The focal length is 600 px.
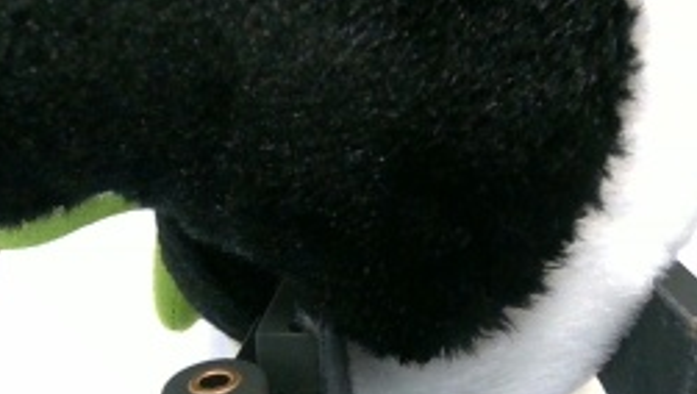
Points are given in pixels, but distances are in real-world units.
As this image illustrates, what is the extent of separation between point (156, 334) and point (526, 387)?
215mm

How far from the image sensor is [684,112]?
7.1cm

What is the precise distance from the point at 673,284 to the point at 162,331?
0.770ft

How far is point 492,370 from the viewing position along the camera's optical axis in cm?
9.2

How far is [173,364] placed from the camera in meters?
0.260

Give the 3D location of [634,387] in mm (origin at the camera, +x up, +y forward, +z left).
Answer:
(-28, 82, -42)

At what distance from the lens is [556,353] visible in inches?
3.25

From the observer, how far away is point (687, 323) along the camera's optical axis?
0.228 feet

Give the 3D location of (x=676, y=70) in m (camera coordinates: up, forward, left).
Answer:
(0.015, 0.069, -0.039)

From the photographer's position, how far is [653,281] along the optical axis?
0.077 metres

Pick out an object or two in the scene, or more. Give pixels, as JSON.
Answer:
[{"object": "plush toy", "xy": [323, 115]}]

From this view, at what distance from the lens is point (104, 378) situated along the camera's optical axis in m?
0.260

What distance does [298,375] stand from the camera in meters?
0.074
